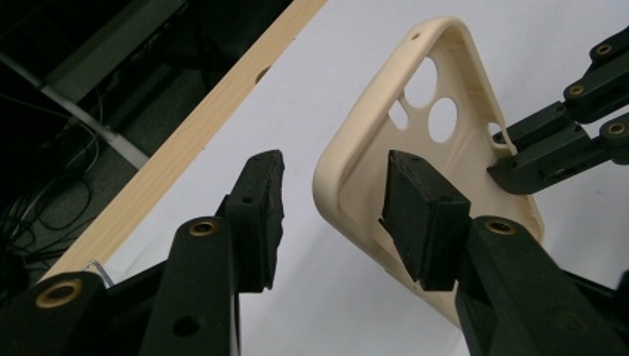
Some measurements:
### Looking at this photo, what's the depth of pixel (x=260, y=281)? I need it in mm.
83 millimeters

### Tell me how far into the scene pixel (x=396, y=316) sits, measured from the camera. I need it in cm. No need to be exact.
25 centimeters

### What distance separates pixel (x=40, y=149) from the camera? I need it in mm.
1523 millimeters

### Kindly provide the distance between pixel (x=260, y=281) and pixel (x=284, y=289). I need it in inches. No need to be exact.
8 inches

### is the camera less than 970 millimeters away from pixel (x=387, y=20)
yes

